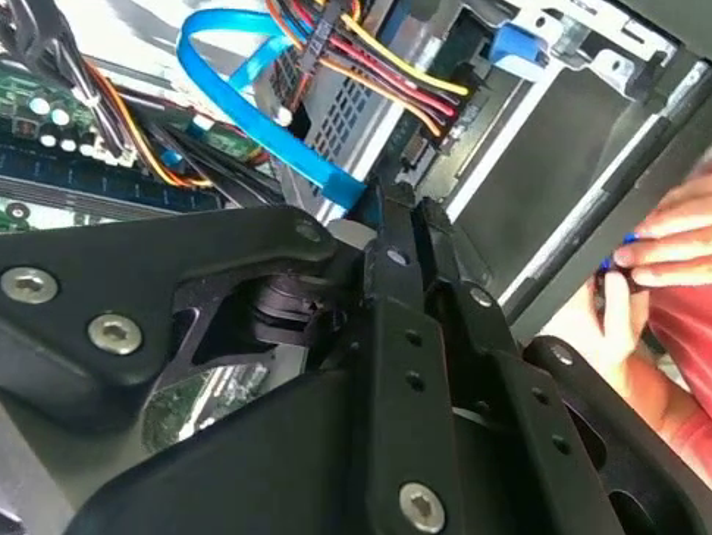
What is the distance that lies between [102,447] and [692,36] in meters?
0.18

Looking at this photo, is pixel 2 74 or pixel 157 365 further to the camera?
pixel 2 74

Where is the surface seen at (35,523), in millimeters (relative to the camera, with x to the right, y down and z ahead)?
(-35, 28, 65)

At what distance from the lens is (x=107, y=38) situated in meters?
0.29

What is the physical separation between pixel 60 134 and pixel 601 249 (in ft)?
0.85

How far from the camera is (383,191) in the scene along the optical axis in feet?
0.47

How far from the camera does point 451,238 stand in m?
0.14

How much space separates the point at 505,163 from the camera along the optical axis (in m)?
0.28

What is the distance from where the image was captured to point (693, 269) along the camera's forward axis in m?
0.44

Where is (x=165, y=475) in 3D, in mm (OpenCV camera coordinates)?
(-20, 22, 61)

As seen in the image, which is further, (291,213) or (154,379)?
(291,213)

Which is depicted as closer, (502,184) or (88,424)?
(88,424)

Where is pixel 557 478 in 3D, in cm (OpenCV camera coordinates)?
(2.6, 2.7, 7.6)

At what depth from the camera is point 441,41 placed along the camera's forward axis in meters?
0.17

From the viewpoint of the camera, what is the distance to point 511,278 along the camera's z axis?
0.778ft

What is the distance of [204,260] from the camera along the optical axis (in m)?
0.09

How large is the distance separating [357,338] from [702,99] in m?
0.16

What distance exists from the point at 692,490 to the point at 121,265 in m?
0.09

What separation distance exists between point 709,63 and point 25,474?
206mm

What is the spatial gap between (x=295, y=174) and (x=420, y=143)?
0.07 metres

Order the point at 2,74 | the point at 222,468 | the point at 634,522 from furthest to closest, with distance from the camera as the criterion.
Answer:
1. the point at 2,74
2. the point at 634,522
3. the point at 222,468

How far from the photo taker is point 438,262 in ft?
0.44

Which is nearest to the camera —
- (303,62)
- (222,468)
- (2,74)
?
(222,468)
